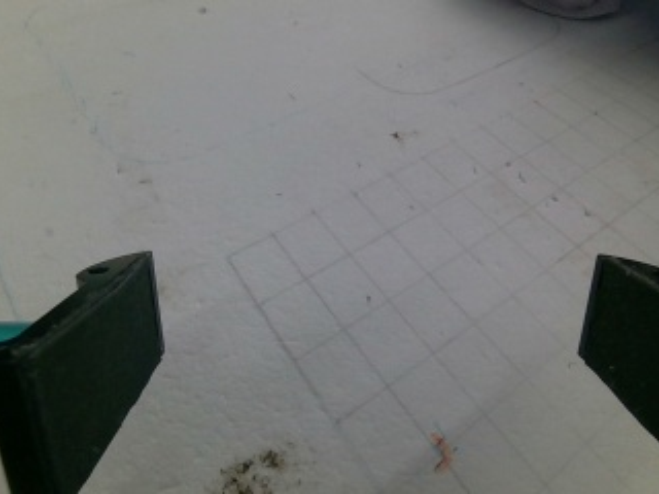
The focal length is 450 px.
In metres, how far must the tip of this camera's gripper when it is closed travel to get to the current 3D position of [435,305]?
0.055

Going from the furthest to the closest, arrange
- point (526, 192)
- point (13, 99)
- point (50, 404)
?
1. point (13, 99)
2. point (526, 192)
3. point (50, 404)

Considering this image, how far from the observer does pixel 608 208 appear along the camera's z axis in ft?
0.608

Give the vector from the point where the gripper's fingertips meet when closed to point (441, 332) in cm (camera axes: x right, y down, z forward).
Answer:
(3.0, 2.2, 3.9)

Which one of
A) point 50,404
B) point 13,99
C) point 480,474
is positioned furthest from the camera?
point 13,99

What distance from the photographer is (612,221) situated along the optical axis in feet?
0.596

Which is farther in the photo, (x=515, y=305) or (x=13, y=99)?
(x=13, y=99)

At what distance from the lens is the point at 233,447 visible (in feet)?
0.422

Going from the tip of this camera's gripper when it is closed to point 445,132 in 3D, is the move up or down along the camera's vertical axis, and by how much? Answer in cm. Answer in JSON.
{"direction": "up", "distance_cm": 6.1}

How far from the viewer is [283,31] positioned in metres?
0.259

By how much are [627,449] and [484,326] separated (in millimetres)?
53

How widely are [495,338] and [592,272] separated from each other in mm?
49

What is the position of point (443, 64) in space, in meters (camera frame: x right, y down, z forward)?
(0.062, -0.099, 0.242)

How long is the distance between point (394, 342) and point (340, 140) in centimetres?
10.0

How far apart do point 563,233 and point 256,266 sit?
0.397 ft

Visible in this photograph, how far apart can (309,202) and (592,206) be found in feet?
0.384

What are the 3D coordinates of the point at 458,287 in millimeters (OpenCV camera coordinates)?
(47, 15, 163)

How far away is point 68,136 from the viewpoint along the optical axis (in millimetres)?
200

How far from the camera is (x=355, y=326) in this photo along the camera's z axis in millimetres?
153

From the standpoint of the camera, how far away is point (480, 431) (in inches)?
5.30

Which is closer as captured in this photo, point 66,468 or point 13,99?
point 66,468

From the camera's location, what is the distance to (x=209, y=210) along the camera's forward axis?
17.9 centimetres

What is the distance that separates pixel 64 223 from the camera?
0.172m

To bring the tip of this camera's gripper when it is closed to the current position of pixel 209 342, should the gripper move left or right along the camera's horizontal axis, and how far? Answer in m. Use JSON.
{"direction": "left", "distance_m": 0.048}

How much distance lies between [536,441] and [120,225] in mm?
163

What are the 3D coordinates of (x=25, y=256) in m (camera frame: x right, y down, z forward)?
(-0.112, 0.003, 0.162)

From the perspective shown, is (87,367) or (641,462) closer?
(87,367)
